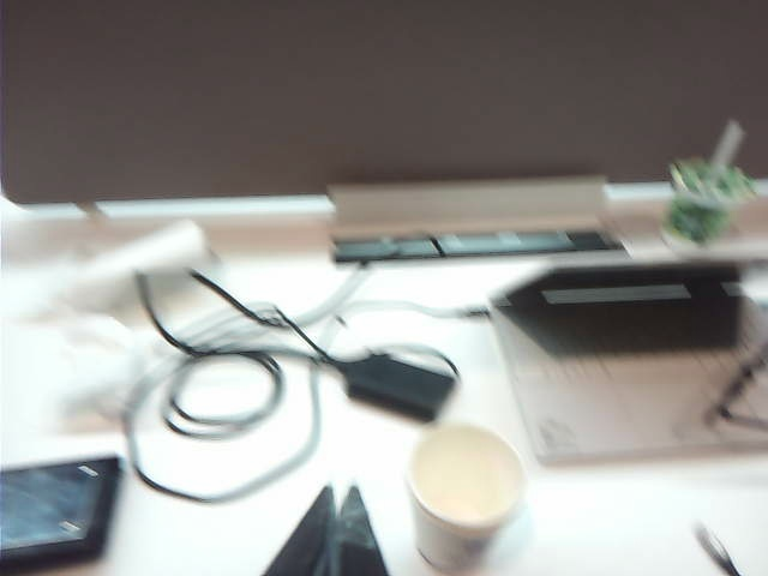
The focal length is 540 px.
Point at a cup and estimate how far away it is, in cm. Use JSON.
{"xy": [466, 492], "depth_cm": 33.7}
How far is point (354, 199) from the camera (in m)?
0.708
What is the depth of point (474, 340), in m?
0.564
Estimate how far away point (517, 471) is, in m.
0.341
